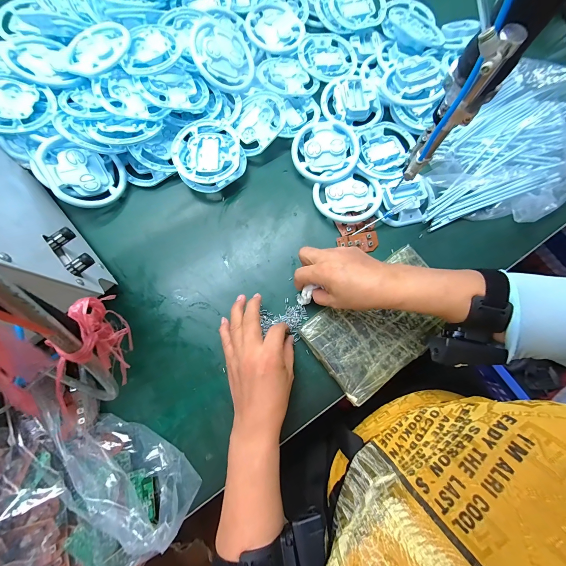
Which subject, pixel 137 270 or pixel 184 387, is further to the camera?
pixel 137 270

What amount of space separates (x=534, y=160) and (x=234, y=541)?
0.645 metres

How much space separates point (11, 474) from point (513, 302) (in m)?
0.554

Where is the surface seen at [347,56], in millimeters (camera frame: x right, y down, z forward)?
(116, -411, 479)

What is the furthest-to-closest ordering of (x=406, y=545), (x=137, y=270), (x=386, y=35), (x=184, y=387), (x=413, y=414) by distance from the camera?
(x=386, y=35) → (x=137, y=270) → (x=184, y=387) → (x=413, y=414) → (x=406, y=545)

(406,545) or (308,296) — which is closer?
(406,545)

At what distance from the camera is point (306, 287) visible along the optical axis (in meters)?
0.349

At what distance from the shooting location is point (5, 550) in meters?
0.269

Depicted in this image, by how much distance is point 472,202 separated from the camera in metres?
0.410

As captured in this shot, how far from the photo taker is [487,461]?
181 millimetres

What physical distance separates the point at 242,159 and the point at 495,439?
0.440 meters

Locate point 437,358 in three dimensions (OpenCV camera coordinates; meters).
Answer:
(0.170, 0.084, 0.293)

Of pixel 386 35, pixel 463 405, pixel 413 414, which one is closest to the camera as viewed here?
pixel 463 405

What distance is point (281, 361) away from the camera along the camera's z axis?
29.6 centimetres

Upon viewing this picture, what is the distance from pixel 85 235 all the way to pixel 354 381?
0.446 metres

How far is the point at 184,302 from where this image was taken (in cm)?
38.4

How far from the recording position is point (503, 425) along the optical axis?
0.189 m

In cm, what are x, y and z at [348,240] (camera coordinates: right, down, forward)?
(10.0, -6.4, 40.3)

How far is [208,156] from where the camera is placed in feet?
1.339

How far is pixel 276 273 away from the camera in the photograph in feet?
1.293

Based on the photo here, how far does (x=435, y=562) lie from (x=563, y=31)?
856 millimetres

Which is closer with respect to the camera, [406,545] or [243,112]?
[406,545]

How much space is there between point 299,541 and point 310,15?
79.7 centimetres
